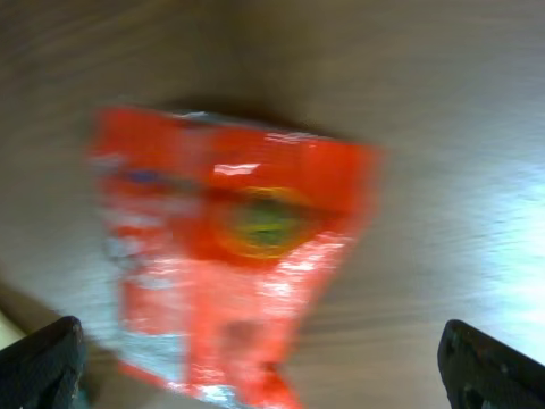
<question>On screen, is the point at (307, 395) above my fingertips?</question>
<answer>No.</answer>
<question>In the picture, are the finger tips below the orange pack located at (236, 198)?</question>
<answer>Yes.</answer>
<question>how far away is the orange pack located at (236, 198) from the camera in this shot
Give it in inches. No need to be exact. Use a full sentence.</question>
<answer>The distance between the camera and the orange pack located at (236, 198) comes out to 5 in.</answer>
